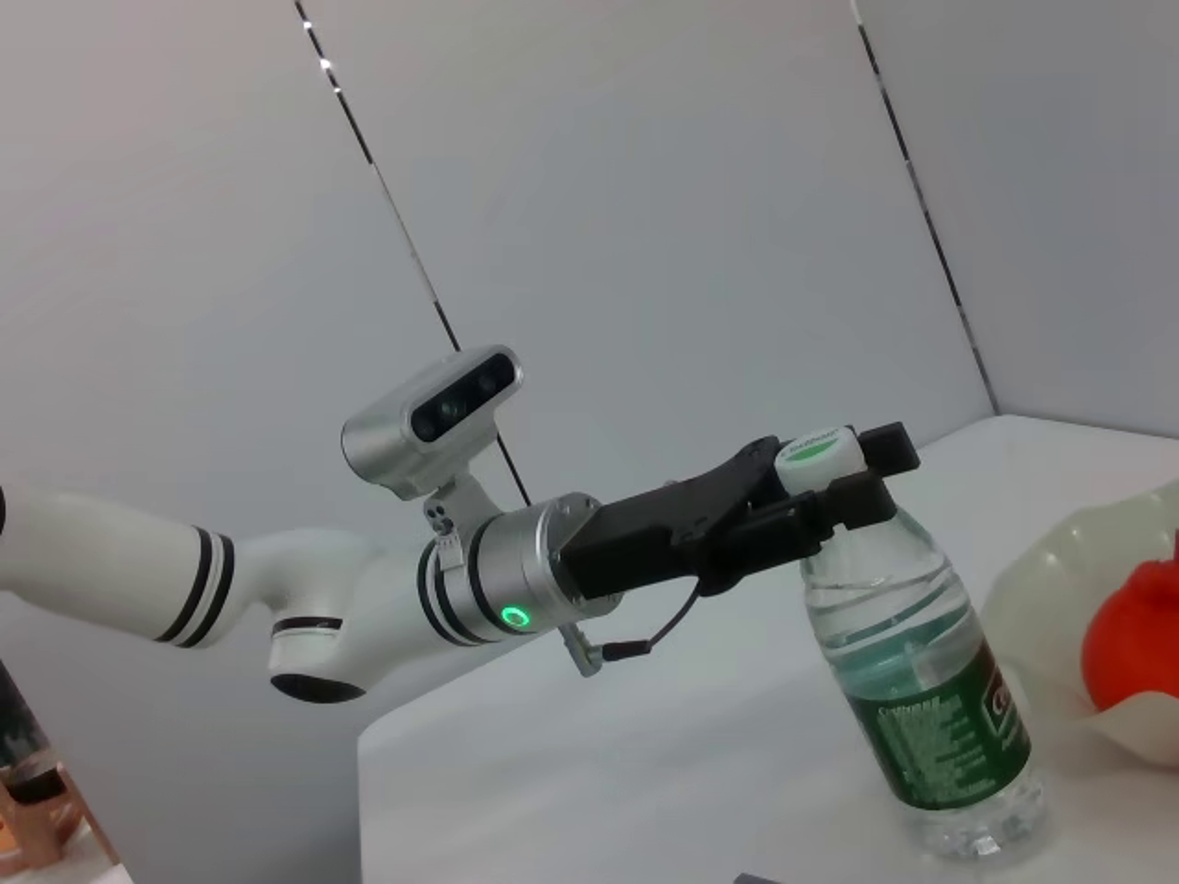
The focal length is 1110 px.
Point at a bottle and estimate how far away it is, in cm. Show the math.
Position in the image: (890, 612)
Endpoints: (858, 723), (992, 656)
Apparent span = √((992 - 858)² + (723 - 656)²) = 150 px
Real span ≈ 5.8 cm
Depth = focal length · real span / apparent span = 1110 · 5.8 / 150 = 42.9 cm
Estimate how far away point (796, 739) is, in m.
0.589
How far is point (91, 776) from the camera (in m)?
0.854
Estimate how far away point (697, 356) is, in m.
0.917
